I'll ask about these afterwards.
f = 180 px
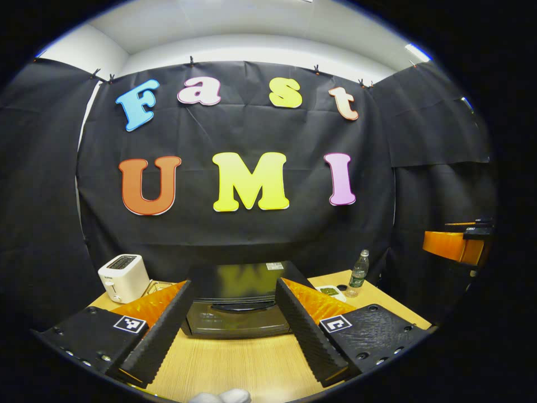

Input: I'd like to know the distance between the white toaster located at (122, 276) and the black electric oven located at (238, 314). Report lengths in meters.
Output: 0.376
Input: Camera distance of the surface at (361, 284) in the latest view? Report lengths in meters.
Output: 0.503
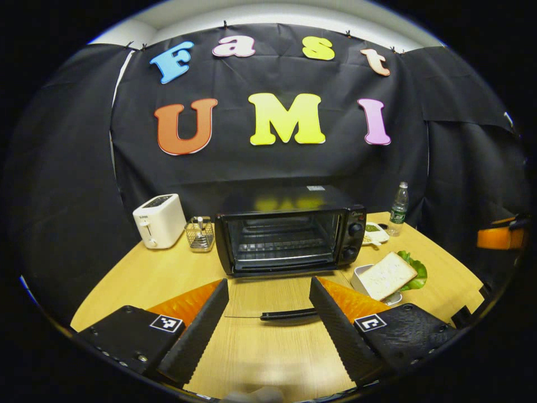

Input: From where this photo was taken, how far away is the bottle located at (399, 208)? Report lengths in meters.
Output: 0.469
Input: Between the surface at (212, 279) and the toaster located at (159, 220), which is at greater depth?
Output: toaster located at (159, 220)
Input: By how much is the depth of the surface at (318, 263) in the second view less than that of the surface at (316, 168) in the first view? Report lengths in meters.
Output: 0.441
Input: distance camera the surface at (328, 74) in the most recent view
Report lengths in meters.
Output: 0.645
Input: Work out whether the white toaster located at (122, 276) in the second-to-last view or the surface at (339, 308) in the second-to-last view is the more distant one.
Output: white toaster located at (122, 276) in the second-to-last view
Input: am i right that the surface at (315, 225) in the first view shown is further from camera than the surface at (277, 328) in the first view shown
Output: yes
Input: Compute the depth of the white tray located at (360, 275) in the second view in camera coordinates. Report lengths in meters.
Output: 0.309
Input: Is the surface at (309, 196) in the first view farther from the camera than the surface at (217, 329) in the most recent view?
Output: yes
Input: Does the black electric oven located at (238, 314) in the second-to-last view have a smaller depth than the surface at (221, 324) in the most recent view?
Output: no
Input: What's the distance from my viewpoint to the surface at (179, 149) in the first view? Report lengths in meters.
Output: 0.678
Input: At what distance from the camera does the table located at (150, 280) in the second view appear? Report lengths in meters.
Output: 0.345
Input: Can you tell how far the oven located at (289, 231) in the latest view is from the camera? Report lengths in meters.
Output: 0.528
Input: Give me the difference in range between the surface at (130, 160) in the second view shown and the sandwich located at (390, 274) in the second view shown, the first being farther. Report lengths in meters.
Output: 0.390
